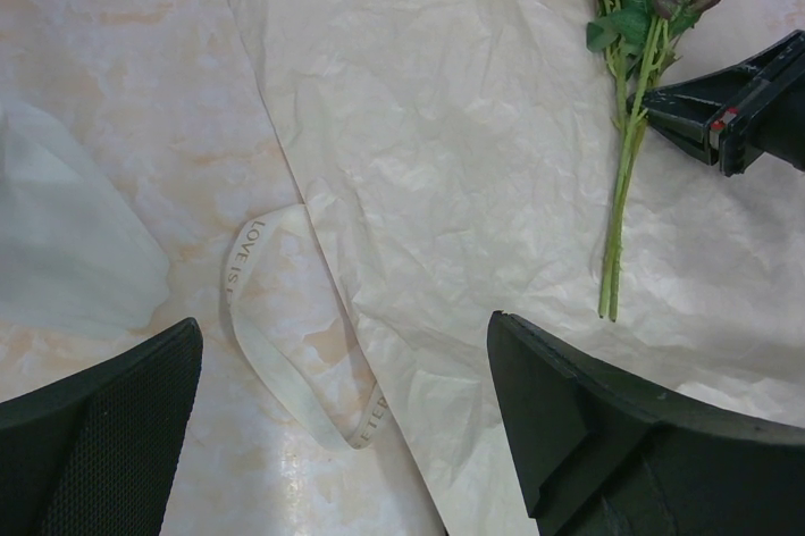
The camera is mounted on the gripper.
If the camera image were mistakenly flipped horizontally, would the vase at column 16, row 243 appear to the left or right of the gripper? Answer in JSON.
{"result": "right"}
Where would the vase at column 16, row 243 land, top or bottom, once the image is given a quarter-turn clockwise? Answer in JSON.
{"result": "top"}
